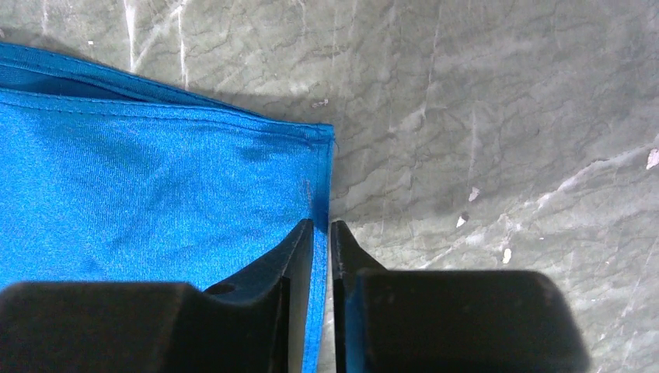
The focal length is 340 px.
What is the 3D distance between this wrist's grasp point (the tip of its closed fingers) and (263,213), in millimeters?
29

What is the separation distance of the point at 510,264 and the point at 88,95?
206 millimetres

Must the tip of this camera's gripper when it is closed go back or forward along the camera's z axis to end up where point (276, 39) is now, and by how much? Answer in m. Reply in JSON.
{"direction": "back", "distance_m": 0.019}

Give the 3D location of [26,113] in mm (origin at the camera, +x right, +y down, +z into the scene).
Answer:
(-129, -30, 139)

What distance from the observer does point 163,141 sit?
144 mm

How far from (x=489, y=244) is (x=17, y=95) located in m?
0.215

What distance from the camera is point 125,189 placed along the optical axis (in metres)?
0.152

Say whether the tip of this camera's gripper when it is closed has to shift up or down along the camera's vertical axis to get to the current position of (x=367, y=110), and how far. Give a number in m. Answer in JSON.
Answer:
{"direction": "up", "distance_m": 0.049}

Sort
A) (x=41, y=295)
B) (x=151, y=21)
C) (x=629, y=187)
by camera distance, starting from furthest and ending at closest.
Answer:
(x=629, y=187), (x=151, y=21), (x=41, y=295)

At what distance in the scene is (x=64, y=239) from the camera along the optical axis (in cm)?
16.2

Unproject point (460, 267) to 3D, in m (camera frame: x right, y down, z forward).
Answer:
(0.062, 0.041, 0.167)

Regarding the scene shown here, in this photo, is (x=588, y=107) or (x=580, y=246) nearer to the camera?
(x=588, y=107)

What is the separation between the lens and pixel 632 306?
175 mm

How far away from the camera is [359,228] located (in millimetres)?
160

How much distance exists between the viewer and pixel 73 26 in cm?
13.0

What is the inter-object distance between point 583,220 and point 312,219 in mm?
127

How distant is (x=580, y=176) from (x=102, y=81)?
208 mm

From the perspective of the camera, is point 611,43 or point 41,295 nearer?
point 41,295

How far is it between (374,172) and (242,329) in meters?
0.109

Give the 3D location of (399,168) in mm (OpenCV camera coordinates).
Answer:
(28, -7, 149)

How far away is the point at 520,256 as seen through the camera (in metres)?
0.165

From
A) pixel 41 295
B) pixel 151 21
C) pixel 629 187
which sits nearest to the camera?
pixel 41 295

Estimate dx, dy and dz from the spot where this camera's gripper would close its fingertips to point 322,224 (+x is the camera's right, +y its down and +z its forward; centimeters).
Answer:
(0.0, 0.0, 0.9)

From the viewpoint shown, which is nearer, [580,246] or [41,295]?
[41,295]

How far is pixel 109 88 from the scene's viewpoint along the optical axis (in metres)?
0.136

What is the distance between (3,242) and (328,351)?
0.173 meters

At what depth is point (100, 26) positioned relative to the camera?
13.0 cm
